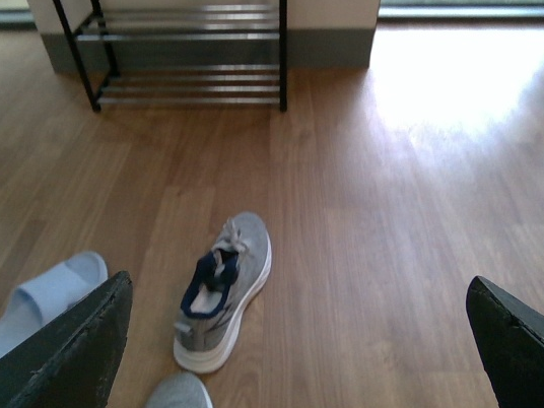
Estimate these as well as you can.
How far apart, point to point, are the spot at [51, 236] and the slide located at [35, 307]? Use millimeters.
148 millimeters
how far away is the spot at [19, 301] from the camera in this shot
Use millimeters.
641 millimeters
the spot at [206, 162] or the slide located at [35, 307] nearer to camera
the slide located at [35, 307]
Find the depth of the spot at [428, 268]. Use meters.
0.678 meters
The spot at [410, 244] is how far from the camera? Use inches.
28.2 inches
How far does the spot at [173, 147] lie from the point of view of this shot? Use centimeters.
92.6 centimeters
